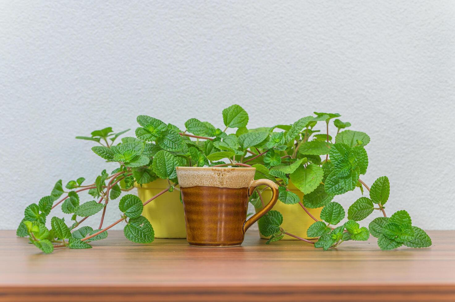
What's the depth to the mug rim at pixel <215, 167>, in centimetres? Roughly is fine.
I'd estimate 61 centimetres.
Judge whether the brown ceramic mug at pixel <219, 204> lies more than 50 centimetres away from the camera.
Yep
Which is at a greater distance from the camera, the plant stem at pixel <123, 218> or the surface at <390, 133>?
The surface at <390, 133> is further away.
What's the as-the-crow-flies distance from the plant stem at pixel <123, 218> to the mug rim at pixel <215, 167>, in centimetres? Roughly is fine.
Just about 12 centimetres.
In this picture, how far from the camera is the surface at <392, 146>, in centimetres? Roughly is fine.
The depth is 88 centimetres.
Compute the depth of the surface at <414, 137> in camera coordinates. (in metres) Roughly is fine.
Close to 0.88 metres.
